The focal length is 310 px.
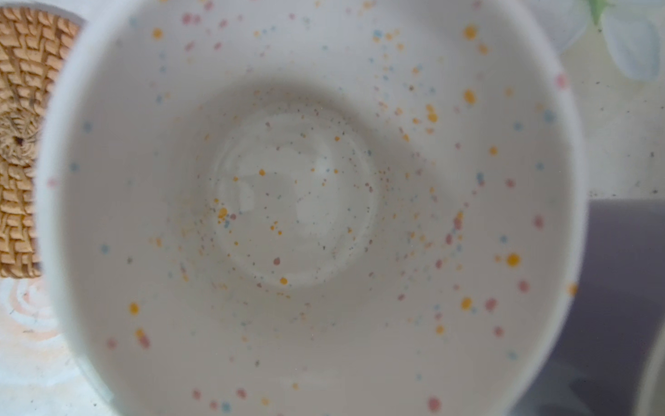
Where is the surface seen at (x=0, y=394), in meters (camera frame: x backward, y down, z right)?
(-0.127, 0.080, -0.152)

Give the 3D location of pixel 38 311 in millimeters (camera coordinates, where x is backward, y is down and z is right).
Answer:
(-128, 44, -134)

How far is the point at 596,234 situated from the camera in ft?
0.305

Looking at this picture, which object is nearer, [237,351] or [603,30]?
[237,351]

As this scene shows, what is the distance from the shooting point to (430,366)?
68 mm

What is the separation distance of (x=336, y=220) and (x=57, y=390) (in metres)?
0.149

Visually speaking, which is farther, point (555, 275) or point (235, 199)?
point (235, 199)

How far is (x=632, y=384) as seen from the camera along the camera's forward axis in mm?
67

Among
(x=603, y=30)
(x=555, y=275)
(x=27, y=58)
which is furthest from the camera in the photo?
(x=603, y=30)

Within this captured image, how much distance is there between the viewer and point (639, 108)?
18.4 cm

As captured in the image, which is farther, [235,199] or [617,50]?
[617,50]

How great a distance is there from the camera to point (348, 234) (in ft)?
0.458

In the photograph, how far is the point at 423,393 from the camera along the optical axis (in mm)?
64

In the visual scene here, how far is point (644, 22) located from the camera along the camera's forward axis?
182 mm

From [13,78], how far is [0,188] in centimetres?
4.4

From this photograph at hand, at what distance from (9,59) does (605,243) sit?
0.222m

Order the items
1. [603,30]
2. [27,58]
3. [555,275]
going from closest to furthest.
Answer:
1. [555,275]
2. [27,58]
3. [603,30]

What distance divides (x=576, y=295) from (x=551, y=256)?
34mm

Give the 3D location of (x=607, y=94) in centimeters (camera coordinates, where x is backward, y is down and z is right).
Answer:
(-18.0, -5.8, 14.8)

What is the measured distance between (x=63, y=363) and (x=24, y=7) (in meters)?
0.150

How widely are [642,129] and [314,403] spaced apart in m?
0.226

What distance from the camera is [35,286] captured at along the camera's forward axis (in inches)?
5.02

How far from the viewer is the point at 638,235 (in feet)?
0.275
